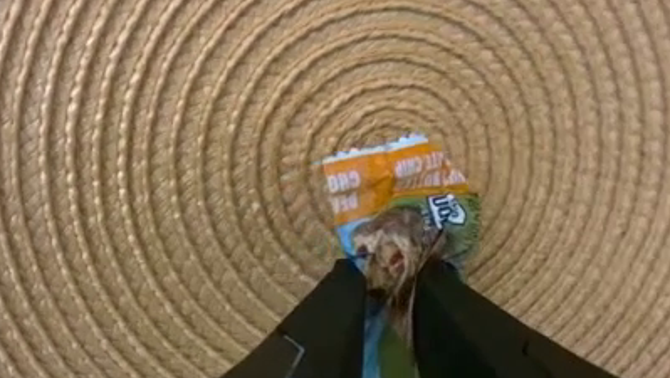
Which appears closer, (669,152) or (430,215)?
(430,215)

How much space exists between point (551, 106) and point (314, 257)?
0.206 feet

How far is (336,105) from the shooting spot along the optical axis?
11.5cm

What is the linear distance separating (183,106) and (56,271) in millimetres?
45

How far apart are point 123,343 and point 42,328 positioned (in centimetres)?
1.7

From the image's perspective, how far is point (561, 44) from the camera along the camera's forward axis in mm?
119

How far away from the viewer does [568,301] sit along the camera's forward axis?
130 millimetres

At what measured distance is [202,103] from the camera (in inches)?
4.46

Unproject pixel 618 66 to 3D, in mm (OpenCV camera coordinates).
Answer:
(64, -28, 121)

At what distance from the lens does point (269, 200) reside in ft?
0.387

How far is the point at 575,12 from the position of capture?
0.118m

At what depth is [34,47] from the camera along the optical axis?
0.352 feet

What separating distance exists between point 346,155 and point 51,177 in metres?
0.062

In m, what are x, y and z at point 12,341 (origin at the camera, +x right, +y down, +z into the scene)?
(-0.071, 0.033, 0.118)

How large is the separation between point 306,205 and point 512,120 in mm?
50

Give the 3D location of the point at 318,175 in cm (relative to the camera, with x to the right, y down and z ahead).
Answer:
(-0.4, -0.3, 11.7)

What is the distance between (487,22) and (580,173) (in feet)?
0.133

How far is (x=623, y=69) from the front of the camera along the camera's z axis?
12.2 cm

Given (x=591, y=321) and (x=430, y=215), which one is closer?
(x=430, y=215)

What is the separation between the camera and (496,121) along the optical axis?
0.121m
